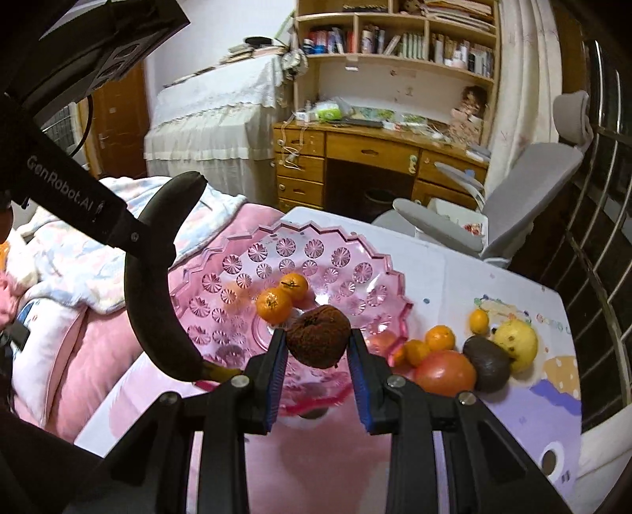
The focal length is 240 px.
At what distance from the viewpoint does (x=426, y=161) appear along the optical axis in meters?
0.959

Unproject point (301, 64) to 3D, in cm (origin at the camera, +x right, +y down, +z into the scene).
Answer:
(-9.2, -121.0, 101.6)

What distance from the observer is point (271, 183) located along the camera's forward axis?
1507mm

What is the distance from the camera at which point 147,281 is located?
12.0 cm

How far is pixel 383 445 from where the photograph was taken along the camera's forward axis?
0.192 m

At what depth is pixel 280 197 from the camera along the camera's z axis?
1.504 m

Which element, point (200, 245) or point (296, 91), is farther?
point (296, 91)

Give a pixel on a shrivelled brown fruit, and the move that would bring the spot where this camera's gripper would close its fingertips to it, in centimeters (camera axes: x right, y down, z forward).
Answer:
(319, 336), offset (0.0, -0.9, -2.7)

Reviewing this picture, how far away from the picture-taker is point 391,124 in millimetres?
1193

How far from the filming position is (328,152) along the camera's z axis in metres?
1.165

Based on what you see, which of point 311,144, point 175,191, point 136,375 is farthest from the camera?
point 311,144

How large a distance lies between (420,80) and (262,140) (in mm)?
1079

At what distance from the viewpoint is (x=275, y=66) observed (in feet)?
3.397

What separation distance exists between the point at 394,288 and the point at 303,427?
18.3cm

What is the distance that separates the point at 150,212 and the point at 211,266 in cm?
19.6

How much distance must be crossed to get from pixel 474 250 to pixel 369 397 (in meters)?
0.493

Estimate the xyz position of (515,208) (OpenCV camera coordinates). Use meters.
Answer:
(0.514, -0.167, 0.455)

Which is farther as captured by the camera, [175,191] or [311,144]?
[311,144]
